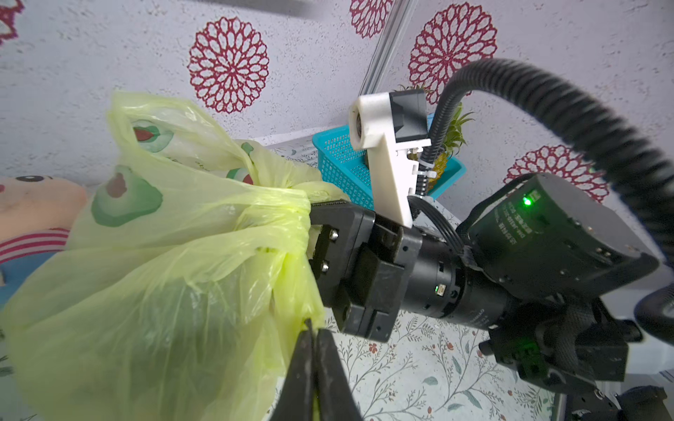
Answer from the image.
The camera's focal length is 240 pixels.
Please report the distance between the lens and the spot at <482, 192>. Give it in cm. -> 64.1 centimetres
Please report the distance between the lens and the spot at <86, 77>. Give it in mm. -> 324 millimetres
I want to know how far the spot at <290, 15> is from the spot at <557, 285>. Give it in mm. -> 554 millimetres
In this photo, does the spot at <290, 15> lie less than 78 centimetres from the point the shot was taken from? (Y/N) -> Y
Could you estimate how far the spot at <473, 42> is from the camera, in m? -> 0.549 metres
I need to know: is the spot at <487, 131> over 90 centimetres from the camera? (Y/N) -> N
